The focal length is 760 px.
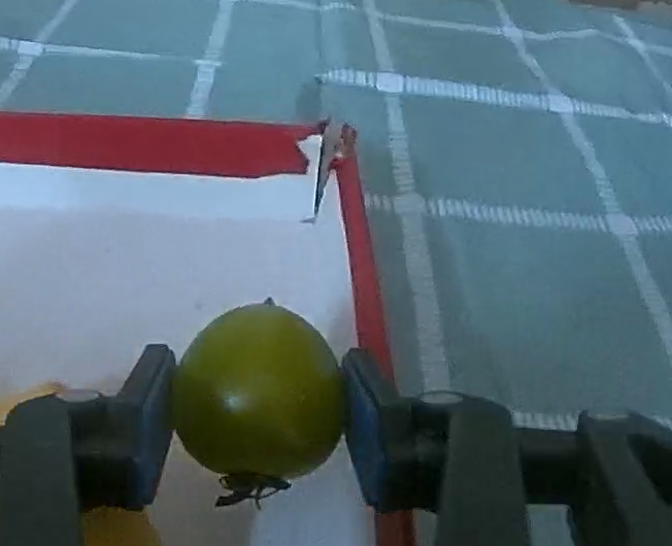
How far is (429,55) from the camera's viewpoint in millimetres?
409

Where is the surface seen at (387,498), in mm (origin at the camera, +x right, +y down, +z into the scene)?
(7, 31, 102)

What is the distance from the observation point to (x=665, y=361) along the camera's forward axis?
0.242 m

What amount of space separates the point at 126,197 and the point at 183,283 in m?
0.042

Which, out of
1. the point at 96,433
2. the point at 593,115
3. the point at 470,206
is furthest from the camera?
the point at 593,115

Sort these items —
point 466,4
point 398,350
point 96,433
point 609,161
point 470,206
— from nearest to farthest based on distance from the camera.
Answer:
point 96,433 < point 398,350 < point 470,206 < point 609,161 < point 466,4

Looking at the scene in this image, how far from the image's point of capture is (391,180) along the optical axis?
0.305 metres

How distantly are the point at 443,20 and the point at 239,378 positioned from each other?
0.390 m

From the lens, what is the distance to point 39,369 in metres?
0.198

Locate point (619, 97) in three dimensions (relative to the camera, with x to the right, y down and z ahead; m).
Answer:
(0.161, -0.094, 0.403)

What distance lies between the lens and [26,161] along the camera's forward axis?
0.242 meters

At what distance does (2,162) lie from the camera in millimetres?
241

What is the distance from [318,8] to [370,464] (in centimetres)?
38.7

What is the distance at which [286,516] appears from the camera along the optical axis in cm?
17.7

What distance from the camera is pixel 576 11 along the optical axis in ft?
1.649

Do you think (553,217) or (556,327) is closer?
(556,327)

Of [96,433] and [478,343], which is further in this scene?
[478,343]

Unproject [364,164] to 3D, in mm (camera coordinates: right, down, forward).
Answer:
(12, -44, 311)

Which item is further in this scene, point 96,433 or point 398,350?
point 398,350

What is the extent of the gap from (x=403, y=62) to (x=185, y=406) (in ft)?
1.010

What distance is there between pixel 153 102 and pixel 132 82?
0.021 metres

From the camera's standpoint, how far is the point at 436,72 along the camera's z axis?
1.289ft

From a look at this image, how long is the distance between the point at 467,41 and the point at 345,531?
1.100ft
